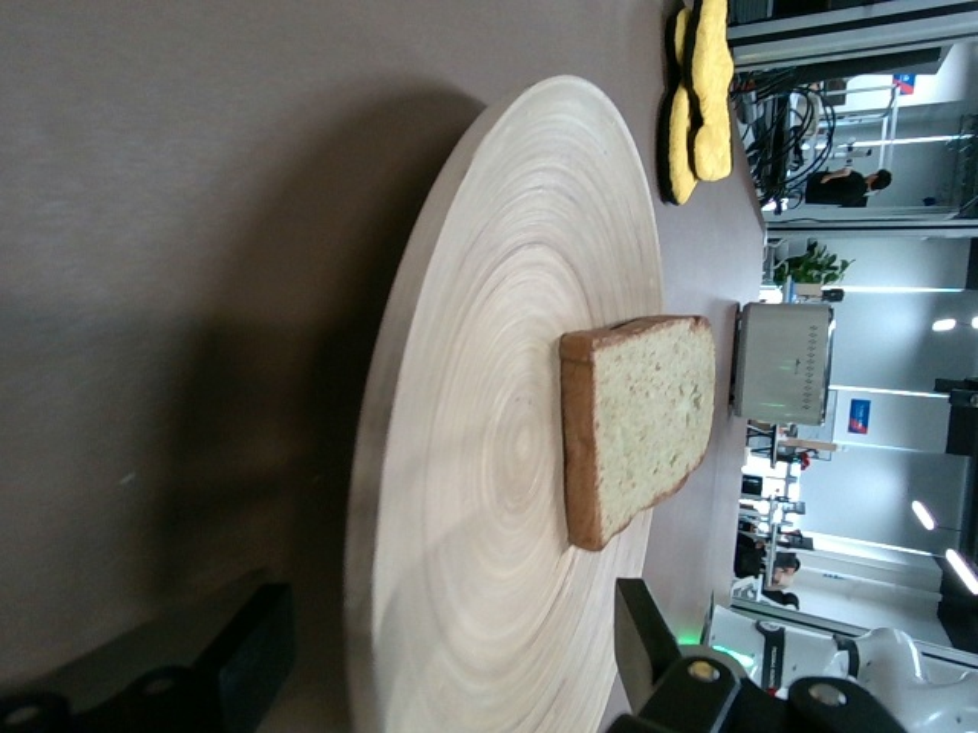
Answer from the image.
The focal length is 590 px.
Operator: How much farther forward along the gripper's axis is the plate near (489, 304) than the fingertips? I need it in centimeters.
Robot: Approx. 6.0 cm.
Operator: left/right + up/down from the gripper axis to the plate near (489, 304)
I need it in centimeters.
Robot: Right by 0.9 cm, then up by 8.2 cm.
